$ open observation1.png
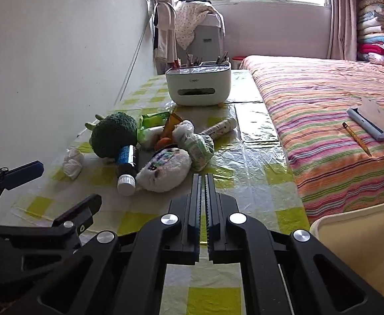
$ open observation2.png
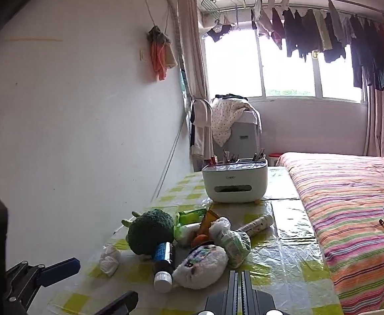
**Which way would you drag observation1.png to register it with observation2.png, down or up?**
down

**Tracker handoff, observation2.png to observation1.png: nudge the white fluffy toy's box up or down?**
up

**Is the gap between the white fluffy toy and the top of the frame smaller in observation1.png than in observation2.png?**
yes

